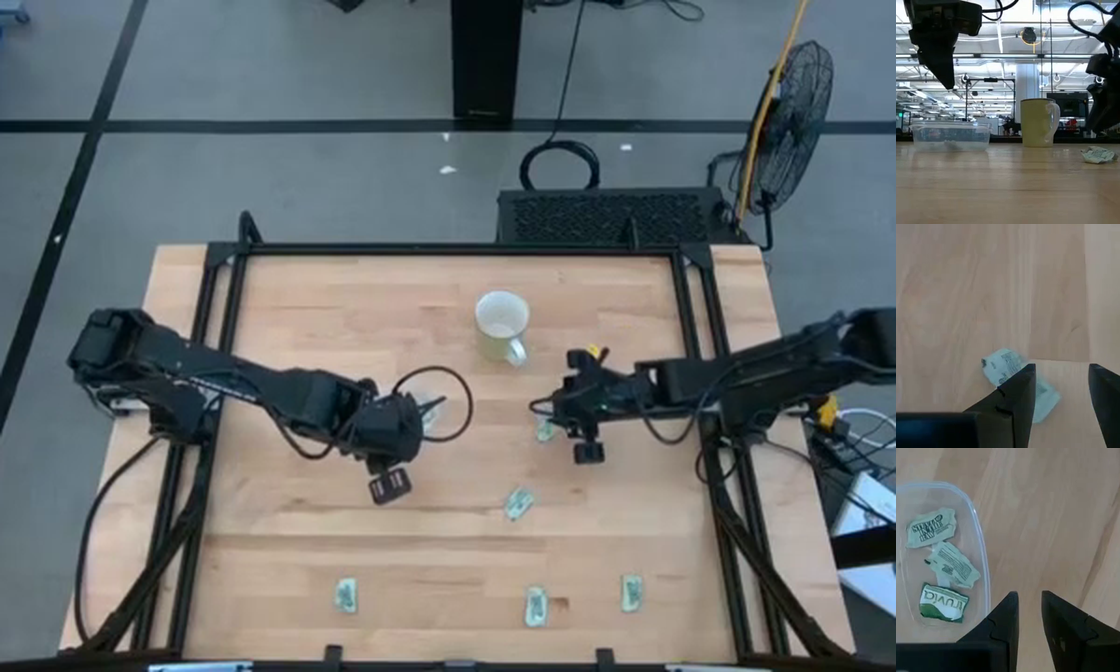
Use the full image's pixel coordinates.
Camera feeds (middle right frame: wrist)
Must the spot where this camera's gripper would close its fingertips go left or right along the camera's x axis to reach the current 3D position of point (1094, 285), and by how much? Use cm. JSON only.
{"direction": "right", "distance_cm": 4.8}

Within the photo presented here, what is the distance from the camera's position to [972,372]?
0.466ft

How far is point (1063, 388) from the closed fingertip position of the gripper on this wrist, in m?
0.04

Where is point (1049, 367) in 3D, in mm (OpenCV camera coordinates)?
(31, 23, 146)

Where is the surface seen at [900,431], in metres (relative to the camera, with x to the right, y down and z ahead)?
(-0.019, 0.017, 0.039)

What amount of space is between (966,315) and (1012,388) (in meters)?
0.09

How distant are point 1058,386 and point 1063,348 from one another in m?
0.03

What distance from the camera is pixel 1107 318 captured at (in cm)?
16.0

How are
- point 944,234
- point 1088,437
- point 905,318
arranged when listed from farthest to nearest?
1. point 944,234
2. point 905,318
3. point 1088,437

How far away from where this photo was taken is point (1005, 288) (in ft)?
0.54

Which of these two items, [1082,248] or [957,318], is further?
[1082,248]

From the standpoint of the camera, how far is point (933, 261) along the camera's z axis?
16.7 centimetres

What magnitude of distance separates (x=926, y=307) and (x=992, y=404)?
0.11m

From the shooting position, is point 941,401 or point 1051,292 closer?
point 941,401

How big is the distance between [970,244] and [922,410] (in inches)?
5.14

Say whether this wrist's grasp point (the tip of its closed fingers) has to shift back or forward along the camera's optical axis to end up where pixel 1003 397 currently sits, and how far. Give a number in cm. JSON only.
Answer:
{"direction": "back", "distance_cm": 3.8}

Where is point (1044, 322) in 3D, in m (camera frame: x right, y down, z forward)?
(0.029, -0.010, 0.156)

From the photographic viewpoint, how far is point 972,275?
165mm

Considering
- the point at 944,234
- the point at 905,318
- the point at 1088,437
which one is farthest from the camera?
the point at 944,234

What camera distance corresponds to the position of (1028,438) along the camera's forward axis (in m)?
0.09

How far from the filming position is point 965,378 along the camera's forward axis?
141 mm

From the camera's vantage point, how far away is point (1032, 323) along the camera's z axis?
0.15 meters

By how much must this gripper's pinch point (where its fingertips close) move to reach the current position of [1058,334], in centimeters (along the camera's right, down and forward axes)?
(1.1, -2.0, 4.8)

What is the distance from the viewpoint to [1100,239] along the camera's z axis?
186 mm

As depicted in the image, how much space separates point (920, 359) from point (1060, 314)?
0.11m

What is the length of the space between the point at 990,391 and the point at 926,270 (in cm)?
10.3

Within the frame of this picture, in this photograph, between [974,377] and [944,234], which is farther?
[944,234]
